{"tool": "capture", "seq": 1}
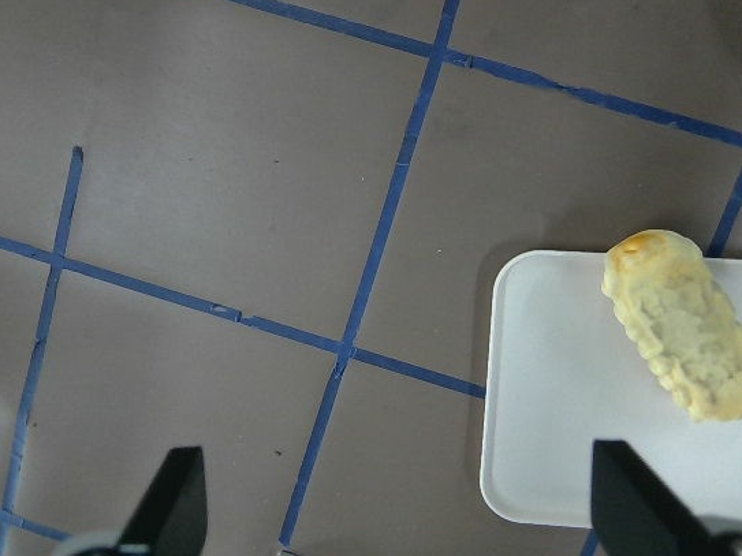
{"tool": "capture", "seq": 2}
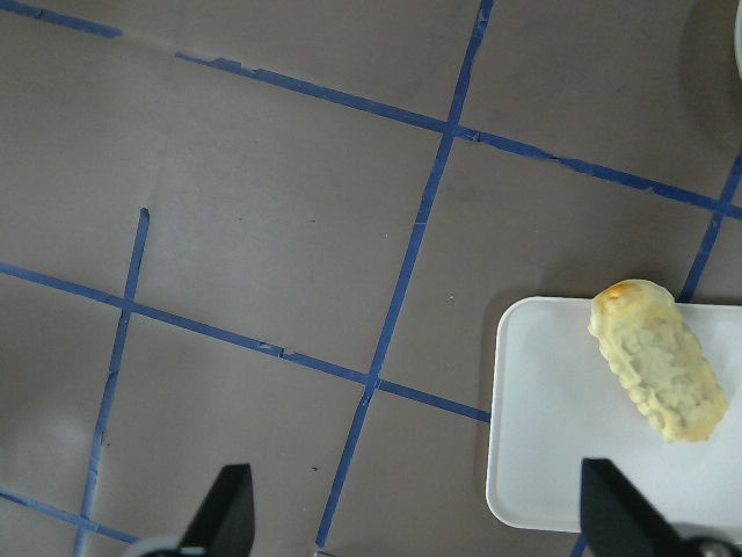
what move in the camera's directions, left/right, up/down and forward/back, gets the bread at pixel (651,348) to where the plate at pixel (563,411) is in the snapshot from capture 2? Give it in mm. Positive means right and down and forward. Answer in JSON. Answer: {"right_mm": -47, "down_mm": 65, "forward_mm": 64}
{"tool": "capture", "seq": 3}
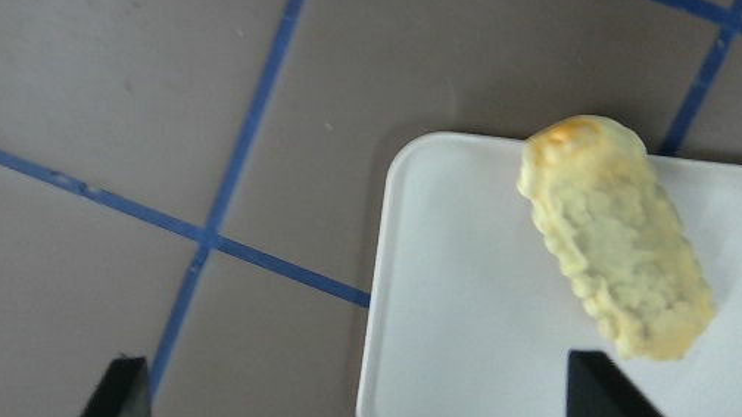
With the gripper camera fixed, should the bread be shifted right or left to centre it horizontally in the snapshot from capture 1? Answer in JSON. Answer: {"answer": "left"}
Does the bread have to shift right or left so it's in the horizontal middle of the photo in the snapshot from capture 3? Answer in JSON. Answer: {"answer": "left"}
